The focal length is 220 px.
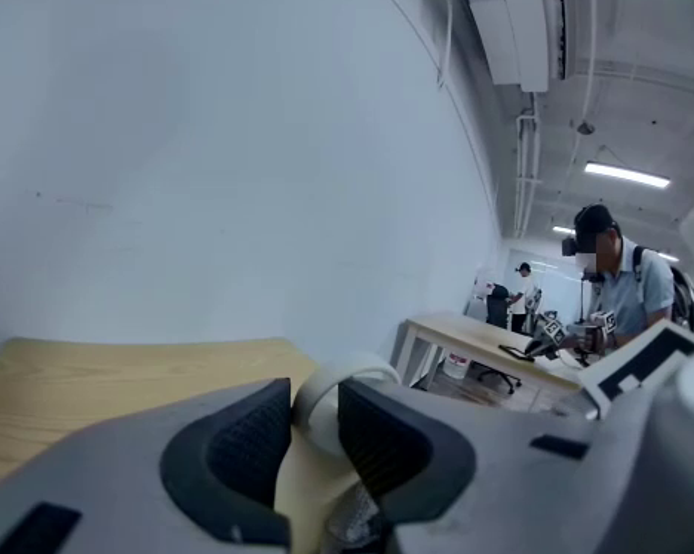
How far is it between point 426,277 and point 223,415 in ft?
4.163

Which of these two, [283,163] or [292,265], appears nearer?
[283,163]

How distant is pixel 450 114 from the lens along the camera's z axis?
111.5cm

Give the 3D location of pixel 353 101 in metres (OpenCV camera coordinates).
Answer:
(0.036, -0.509, 0.548)

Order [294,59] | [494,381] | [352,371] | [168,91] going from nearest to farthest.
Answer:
1. [352,371]
2. [168,91]
3. [294,59]
4. [494,381]

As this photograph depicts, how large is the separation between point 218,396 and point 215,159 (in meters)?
0.415

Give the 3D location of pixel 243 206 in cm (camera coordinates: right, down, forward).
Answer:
(-20.5, -14.3, 40.3)

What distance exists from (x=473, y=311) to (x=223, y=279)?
274.0 centimetres

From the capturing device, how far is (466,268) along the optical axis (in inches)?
77.55

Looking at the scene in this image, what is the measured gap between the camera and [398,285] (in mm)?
993

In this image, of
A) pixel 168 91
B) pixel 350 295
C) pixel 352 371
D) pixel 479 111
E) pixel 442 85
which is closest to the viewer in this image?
pixel 352 371

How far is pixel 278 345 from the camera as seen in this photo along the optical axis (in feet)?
1.688

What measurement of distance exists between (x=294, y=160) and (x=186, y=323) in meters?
0.427

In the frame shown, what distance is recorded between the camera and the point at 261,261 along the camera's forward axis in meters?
0.469

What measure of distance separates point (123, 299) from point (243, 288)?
0.240 metres

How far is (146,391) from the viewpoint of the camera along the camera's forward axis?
8.75 inches

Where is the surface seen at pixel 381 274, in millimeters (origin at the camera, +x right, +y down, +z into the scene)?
(135, -8, 868)

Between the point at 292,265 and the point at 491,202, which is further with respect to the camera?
the point at 491,202

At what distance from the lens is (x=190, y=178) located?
310 millimetres

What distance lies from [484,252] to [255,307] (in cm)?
285.0

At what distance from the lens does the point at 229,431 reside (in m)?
0.059

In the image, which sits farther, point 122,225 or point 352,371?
point 122,225

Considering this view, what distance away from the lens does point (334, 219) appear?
1.993 feet
